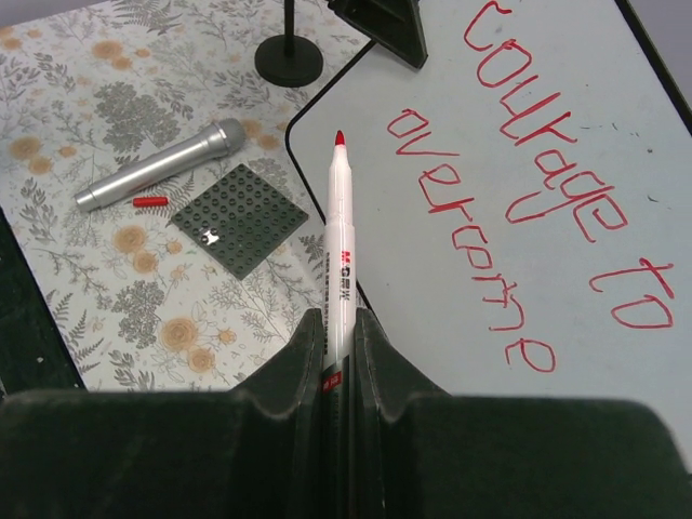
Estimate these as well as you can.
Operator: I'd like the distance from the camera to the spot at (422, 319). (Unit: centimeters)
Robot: Estimated at 38.6 cm.
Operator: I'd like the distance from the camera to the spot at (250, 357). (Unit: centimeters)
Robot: Estimated at 49.3 cm.
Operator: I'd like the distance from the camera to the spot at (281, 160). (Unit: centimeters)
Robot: Estimated at 62.4 cm.
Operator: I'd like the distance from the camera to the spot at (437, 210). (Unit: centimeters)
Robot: Estimated at 36.1 cm.
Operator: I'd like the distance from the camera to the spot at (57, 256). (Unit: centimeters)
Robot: Estimated at 51.8 cm.
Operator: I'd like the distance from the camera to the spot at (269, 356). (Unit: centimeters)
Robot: Estimated at 49.6 cm.
